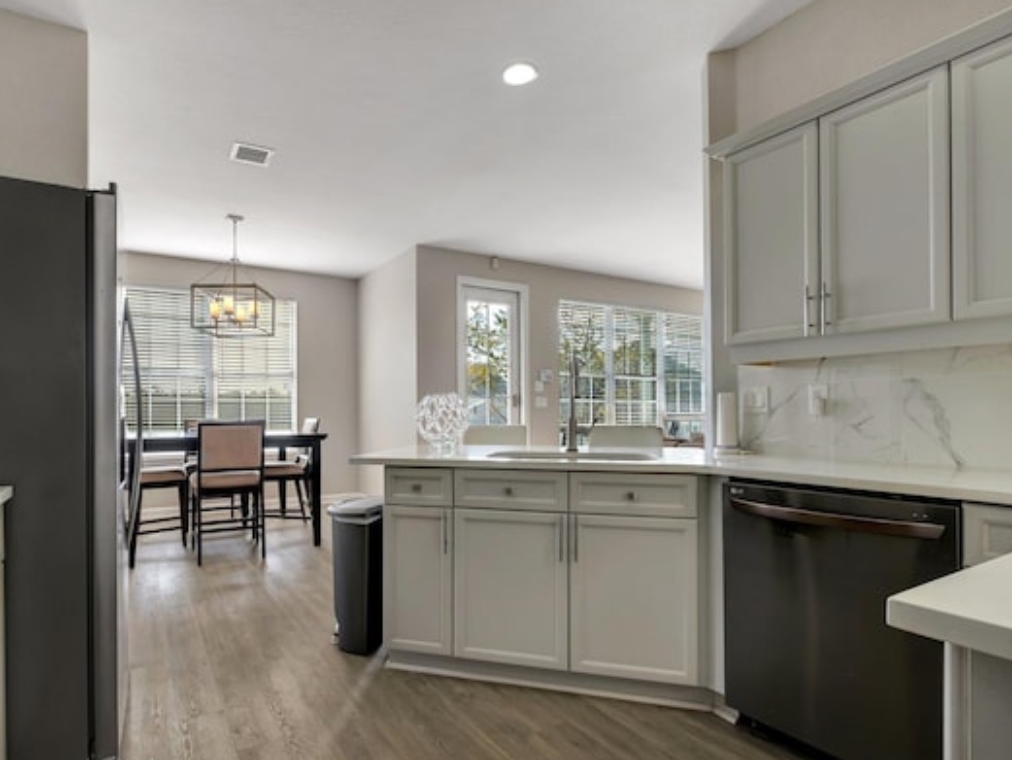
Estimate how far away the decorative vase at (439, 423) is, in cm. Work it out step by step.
Endpoints: (442, 392), (442, 455)
True span ≈ 32.1 cm
Span in pixels = 455 - 392 = 63 px
Focal length ≈ 590 px
Distance = focal length · true span / span in pixels = 590 · 32.1 / 63 = 300.6 cm
